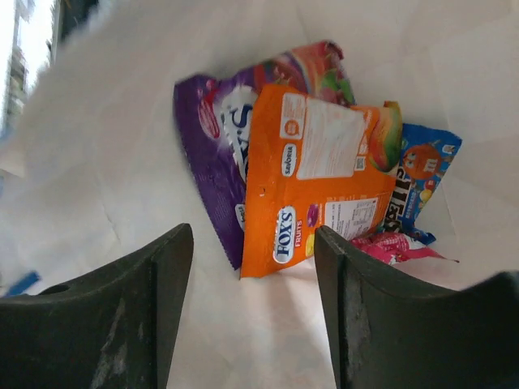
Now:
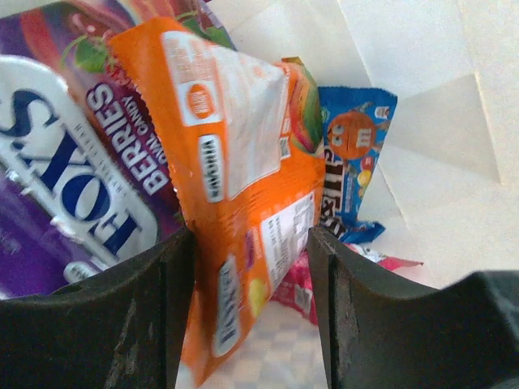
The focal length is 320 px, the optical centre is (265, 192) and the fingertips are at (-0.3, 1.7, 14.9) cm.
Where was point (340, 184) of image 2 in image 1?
[405, 196]
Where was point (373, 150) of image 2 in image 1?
[436, 175]
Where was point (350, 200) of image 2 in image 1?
[411, 209]
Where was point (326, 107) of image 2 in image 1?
[406, 138]
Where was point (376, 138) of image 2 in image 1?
[440, 167]
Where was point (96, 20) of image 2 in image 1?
[285, 70]
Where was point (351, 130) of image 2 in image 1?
[422, 158]
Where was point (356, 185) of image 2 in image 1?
[418, 199]
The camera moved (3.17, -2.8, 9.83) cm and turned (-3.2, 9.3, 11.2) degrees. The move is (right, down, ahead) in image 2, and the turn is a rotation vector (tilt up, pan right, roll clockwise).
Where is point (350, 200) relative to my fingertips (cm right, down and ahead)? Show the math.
Same point in image 1: (411, 209)
Lens distortion: small
With the camera's turn undone = (411, 209) rotated by (3.2, -9.3, -11.2) degrees = (351, 169)
Shift in y = 169 - 200 = -31 px
Pixels from centre = 169 - 192 = -23 px
Depth = (focal length * move down - pixels from centre * move ahead) / shift = (320 * (-2.8) - (-23) * 9.83) / (-31) = (-896 - (-226.09)) / (-31) = -669.91 / (-31) = 21.6 cm
Right of the camera = (x - centre x) * depth / focal length = (350 - 265) * 21.6 / 320 = 5.7 cm
Down from the camera = (y - centre y) * depth / focal length = (200 - 192) * 21.6 / 320 = 0.5 cm
Offset = (right, down, depth) - fingertips = (5.7, 0.5, 21.6) - (-0.3, 1.7, 14.9) = (6.0, -1.2, 6.7) cm
Between the fingers? no
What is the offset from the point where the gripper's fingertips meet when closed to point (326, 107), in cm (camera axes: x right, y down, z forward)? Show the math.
Same point in image 1: (406, 138)
Lens distortion: small
With the camera's turn undone = (406, 138) rotated by (3.2, -9.3, -11.2) degrees = (335, 102)
Shift in x = 335 - 326 = 9 px, too small to triangulate
Estimated depth ≈ 20.3 cm
Right of the camera = (x - centre x) * depth / focal length = (326 - 265) * 20.3 / 320 = 3.9 cm
Down from the camera = (y - centre y) * depth / focal length = (107 - 192) * 20.3 / 320 = -5.4 cm
Offset = (right, down, depth) - fingertips = (3.9, -5.4, 20.3) - (-0.3, 1.7, 14.9) = (4.2, -7.1, 5.4) cm
Between the fingers? no
